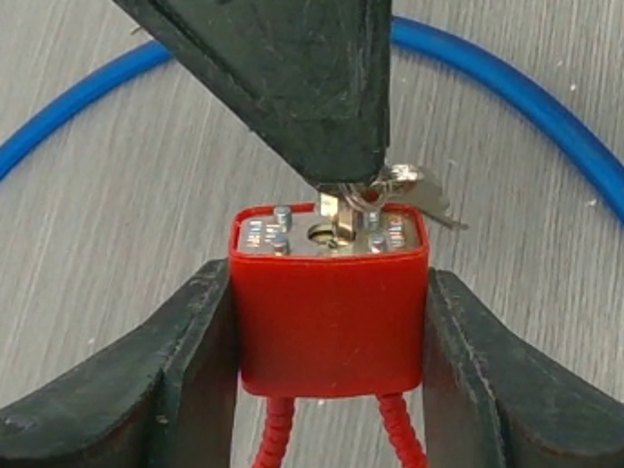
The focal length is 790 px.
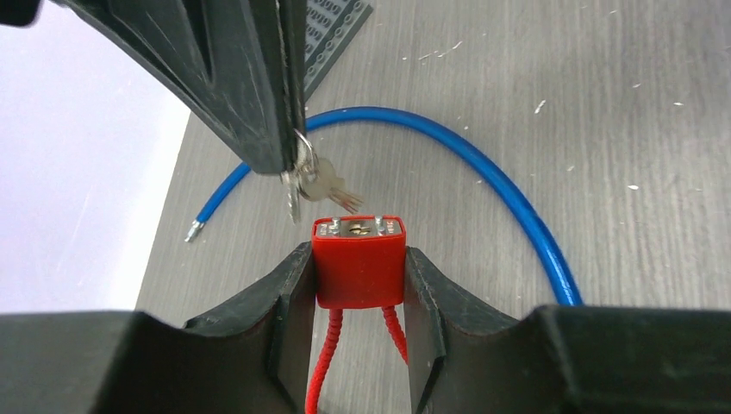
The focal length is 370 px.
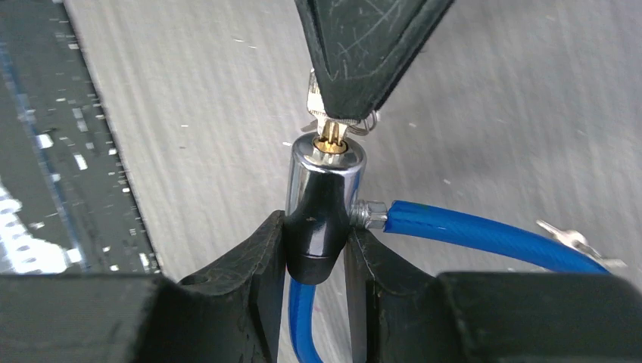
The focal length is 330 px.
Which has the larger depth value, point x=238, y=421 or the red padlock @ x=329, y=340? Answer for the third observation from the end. Point x=238, y=421
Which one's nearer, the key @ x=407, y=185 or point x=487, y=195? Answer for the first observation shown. The key @ x=407, y=185
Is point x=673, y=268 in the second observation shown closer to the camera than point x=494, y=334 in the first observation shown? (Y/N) N
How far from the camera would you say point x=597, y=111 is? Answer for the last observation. 20.2 cm
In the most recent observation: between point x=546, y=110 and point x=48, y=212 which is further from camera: Point x=48, y=212
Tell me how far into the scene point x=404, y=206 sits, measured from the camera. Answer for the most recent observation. 12.0 cm
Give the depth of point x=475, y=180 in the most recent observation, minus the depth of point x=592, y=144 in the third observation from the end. -4.0 cm
